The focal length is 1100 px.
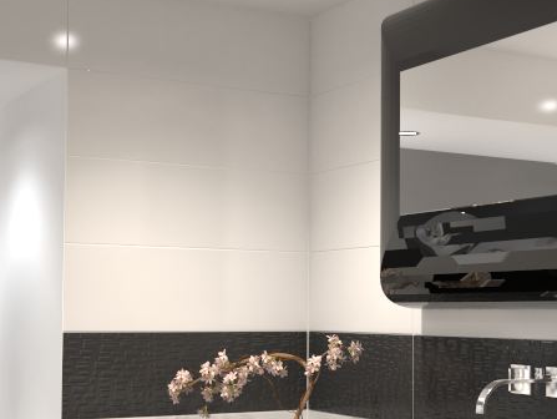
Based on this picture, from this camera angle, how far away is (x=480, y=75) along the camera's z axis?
8.96 ft

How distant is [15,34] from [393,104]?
1.24 meters

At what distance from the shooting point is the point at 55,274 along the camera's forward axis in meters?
3.59

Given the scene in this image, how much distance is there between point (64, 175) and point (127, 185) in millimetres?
211

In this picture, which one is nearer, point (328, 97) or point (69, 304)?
point (69, 304)

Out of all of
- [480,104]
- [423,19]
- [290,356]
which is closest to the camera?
[480,104]

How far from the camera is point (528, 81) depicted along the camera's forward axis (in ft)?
8.42

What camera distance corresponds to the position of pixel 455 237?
2.80 meters

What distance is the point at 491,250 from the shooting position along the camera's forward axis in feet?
8.81

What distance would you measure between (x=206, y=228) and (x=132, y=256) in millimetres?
281

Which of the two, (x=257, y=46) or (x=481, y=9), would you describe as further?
(x=257, y=46)

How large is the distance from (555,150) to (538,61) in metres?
0.22

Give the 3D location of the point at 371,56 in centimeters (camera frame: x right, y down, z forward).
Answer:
(31, -50, 365)

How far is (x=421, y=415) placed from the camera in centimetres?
330

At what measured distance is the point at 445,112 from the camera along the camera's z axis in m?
2.85

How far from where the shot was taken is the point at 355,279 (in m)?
3.67

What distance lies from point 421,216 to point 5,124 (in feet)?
6.36

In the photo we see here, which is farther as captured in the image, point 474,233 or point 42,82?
point 42,82

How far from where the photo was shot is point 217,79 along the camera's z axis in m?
3.83

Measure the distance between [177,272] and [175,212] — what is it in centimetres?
20

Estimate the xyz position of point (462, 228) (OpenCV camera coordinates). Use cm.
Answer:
(47, 5, 277)

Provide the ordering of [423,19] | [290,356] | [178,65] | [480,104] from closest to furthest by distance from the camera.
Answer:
[480,104]
[423,19]
[290,356]
[178,65]

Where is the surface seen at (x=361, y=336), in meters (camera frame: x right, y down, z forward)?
(0.28, 0.42, 3.62)
